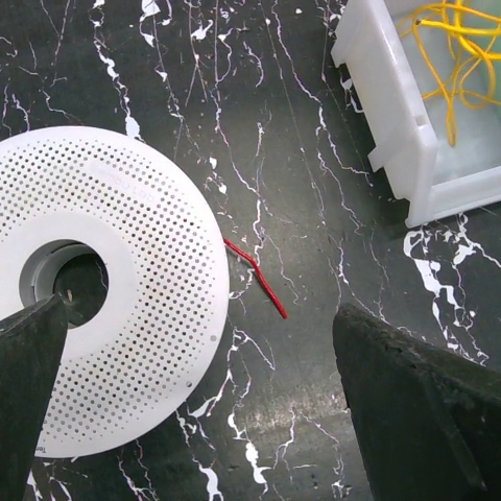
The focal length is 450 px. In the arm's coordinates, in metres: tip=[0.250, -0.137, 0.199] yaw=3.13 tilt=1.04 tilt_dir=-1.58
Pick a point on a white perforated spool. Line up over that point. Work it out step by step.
White perforated spool: pixel (72, 183)
Going straight down, the gripper lands at: (199, 317)
Gap right in the picture: about -0.078 m
Gap up in the picture: about 0.082 m
Picture right, in the arm's axes = (cos(yaw), sin(yaw)) = (cos(3.13), sin(3.13)) = (-1.000, 0.012)
Picture up, in the arm's axes = (-sin(yaw), cos(yaw)) = (-0.012, -1.000)
Move = gap right * picture right + gap up * picture up = -0.078 * (-1.000, 0.012) + 0.082 * (-0.012, -1.000) = (0.077, -0.083) m
Goal = tip + move = (0.250, -0.137) + (0.077, -0.083) = (0.327, -0.220) m
Distance to move = sqrt(0.077^2 + (-0.083)^2) = 0.113 m
Lined up to begin with (within 0.02 m)? 0.113 >= 0.02, so no
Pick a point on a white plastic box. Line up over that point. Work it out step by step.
White plastic box: pixel (447, 185)
Going straight down, the gripper lands at: (199, 317)
Gap right in the picture: about 0.165 m
Gap up in the picture: about 0.087 m
Picture right, in the arm's axes = (cos(yaw), sin(yaw)) = (cos(3.13), sin(3.13)) = (-1.000, 0.012)
Picture up, in the arm's axes = (-sin(yaw), cos(yaw)) = (-0.012, -1.000)
Move = gap right * picture right + gap up * picture up = 0.165 * (-1.000, 0.012) + 0.087 * (-0.012, -1.000) = (-0.166, -0.085) m
Goal = tip + move = (0.250, -0.137) + (-0.166, -0.085) = (0.084, -0.222) m
Distance to move = sqrt((-0.166)^2 + (-0.085)^2) = 0.186 m
Lined up to begin with (within 0.02 m)? 0.186 >= 0.02, so no
